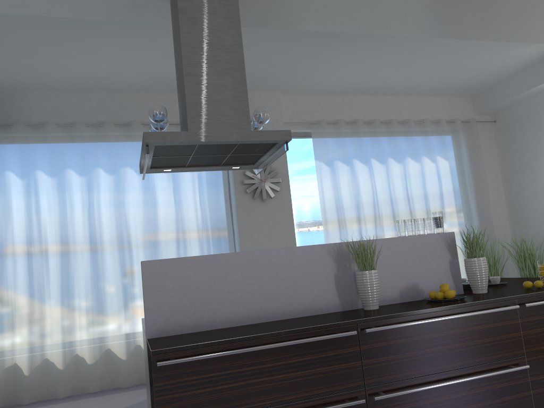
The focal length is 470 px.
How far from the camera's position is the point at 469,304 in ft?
9.23

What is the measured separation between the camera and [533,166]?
22.4 feet

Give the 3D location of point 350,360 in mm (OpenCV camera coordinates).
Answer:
(425, 846, 2540)

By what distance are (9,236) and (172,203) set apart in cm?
182

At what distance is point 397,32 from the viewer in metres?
4.35

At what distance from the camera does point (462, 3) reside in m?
3.97

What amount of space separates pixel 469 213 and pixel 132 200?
4.84 meters

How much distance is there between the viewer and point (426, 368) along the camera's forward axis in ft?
8.74

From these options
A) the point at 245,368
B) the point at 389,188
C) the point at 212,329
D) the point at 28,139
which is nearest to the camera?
the point at 245,368

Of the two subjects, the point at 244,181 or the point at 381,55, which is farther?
the point at 244,181

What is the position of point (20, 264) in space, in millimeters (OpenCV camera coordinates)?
(-2769, 670, 5187)

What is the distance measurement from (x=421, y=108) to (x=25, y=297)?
5915 millimetres

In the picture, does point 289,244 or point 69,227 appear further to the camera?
point 289,244

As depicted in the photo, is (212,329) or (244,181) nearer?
(212,329)

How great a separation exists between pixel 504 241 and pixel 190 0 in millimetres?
5771

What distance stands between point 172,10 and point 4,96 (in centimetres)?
319

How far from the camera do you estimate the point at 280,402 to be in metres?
2.40

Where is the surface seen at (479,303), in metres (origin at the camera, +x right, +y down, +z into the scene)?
(1.25, 0.60, 2.83)

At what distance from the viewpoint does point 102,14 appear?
3558 mm

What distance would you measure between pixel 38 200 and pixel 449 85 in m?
5.68

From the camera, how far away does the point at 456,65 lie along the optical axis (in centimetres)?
611

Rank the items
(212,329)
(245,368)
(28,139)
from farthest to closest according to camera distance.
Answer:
(28,139), (212,329), (245,368)

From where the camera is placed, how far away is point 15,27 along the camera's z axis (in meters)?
4.16
